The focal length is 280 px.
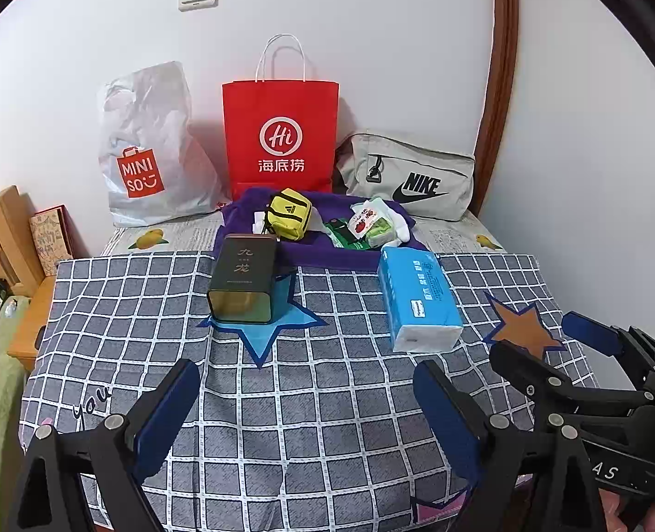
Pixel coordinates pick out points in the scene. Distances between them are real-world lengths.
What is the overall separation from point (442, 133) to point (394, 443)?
2.567 feet

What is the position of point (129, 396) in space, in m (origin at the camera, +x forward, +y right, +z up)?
(0.242, -0.227, -0.148)

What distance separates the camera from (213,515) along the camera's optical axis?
17.0 cm

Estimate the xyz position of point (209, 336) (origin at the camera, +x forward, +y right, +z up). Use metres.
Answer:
(0.324, -0.147, -0.087)

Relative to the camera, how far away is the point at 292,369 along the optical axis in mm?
309

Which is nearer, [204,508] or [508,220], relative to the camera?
[204,508]

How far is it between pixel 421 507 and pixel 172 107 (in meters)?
0.67

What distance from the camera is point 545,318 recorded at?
0.41 m

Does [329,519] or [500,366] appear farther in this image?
[329,519]

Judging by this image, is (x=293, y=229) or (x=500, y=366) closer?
(x=500, y=366)

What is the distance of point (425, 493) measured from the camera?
8.06 inches

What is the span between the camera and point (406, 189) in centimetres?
60.2

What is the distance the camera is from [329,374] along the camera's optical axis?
0.31 m

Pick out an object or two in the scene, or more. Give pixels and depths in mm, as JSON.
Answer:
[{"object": "checked cloth", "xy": [293, 407], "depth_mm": 274}]

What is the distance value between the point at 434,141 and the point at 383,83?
22.9 centimetres

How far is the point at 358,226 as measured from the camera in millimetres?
499

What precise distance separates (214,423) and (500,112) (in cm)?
97.0

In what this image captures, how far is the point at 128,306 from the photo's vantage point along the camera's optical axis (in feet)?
1.14
